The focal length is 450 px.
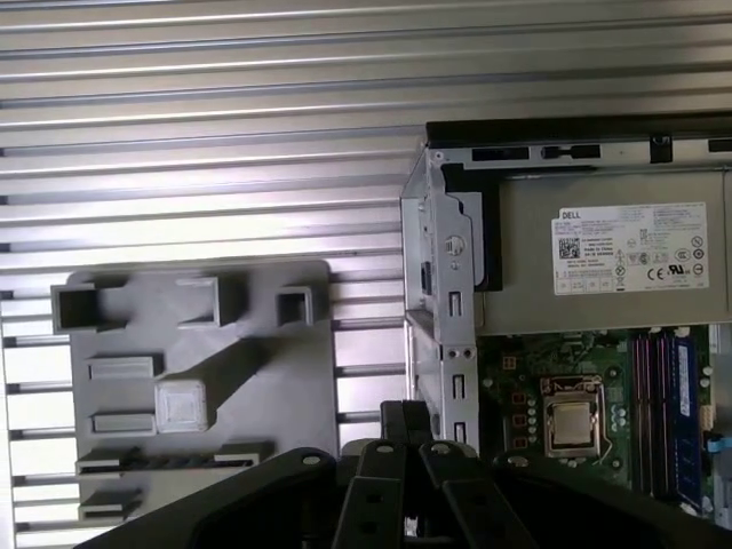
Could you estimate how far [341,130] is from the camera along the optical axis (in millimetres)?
374

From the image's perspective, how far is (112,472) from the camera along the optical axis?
1.153ft

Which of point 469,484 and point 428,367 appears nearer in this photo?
point 469,484

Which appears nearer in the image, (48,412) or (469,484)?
(469,484)

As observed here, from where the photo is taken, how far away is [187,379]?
0.237 m

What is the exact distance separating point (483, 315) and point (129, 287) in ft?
0.965

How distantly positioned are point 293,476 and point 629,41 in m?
0.429

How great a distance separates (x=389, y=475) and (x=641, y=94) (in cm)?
40.0

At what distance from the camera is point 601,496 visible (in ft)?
0.311

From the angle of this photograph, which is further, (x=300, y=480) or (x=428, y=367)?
(x=428, y=367)

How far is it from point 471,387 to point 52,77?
417 mm

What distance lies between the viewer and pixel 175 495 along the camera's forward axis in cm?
37.3

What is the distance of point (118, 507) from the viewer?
0.353 meters

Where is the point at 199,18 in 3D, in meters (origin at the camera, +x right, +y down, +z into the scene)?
(-0.139, -0.217, 0.373)

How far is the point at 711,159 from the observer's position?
21.1 cm

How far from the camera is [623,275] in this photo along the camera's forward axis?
0.725 feet

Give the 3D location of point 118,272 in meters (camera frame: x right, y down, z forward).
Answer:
(-0.206, -0.005, 0.372)
